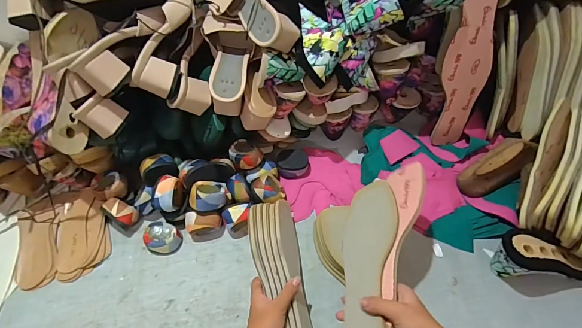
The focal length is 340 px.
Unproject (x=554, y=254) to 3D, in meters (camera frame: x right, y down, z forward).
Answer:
(0.402, 0.137, 0.513)

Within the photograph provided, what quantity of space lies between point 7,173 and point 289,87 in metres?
0.520

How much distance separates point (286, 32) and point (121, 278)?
49.5 centimetres

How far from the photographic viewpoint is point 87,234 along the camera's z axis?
623 millimetres

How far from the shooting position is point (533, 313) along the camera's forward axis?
1.726 feet

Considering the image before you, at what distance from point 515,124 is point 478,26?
235mm

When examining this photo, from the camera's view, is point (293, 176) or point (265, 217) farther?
point (293, 176)

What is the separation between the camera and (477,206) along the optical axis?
0.616 metres

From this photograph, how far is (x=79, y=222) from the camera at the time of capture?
0.635m

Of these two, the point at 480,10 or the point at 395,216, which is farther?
the point at 480,10

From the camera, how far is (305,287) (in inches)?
21.90

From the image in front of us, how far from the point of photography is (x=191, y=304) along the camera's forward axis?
0.551m

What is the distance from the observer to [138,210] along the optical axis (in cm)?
62.4

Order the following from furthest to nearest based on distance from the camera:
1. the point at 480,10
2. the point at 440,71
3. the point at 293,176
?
1. the point at 293,176
2. the point at 440,71
3. the point at 480,10

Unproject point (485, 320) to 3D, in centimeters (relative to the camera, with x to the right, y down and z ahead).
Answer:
(29.6, 23.8, 51.3)

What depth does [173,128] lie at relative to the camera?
59.8 cm

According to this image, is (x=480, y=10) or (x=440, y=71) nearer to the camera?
(x=480, y=10)

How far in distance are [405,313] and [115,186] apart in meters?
0.524

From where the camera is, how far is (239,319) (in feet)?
1.749

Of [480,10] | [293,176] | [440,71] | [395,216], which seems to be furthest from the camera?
[293,176]

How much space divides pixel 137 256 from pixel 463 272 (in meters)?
0.560

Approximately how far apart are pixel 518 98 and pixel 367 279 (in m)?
0.481

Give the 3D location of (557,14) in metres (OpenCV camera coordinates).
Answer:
(0.447, -0.251, 0.565)
